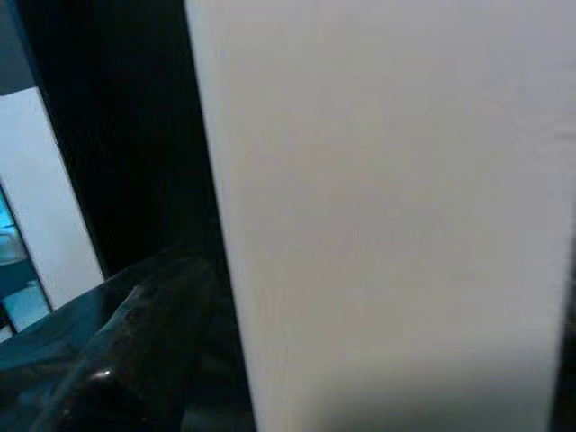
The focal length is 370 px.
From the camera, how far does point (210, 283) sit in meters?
0.08

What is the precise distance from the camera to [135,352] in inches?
2.38

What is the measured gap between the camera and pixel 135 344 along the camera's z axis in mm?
61

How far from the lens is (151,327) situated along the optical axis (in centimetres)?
6.5

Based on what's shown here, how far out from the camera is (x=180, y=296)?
2.95 inches
